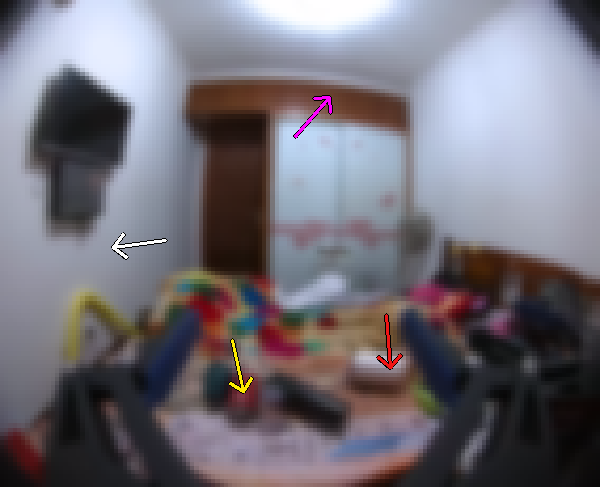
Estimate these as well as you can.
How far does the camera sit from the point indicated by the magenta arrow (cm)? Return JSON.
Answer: {"result_cm": 220.9}
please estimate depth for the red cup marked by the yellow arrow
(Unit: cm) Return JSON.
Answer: {"result_cm": 41.6}
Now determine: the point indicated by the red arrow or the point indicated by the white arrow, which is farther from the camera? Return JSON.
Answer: {"result": "point indicated by the white arrow"}
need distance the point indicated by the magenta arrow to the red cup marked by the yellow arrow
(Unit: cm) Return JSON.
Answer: {"result_cm": 264.5}
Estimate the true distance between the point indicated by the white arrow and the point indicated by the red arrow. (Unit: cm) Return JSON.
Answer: {"result_cm": 169.5}
